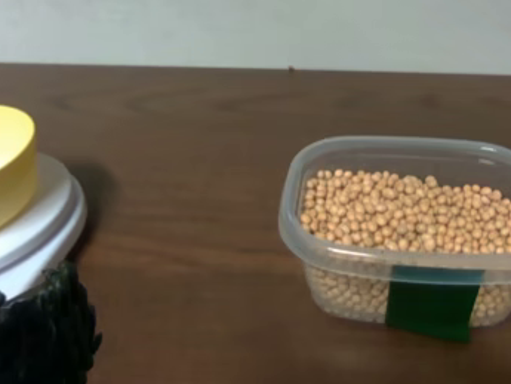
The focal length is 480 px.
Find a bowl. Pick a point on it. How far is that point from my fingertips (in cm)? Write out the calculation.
Where the fingertips would meet: at (318, 319), depth ≈ 9.5 cm
Bowl: at (464, 286), depth ≈ 25.0 cm
Forward = object depth - fingertip depth = 25.0 - 9.5 = 15.5 cm
Right of the fingertips ≈ 7.6 cm
Down from the fingertips ≈ 4.0 cm
Distance = √(forward² + right² + down²) = √(15.5² + 7.6² + 4.0²) = 17.7 cm
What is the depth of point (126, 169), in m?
0.44
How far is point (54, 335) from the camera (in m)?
0.08
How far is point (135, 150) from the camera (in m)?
0.46
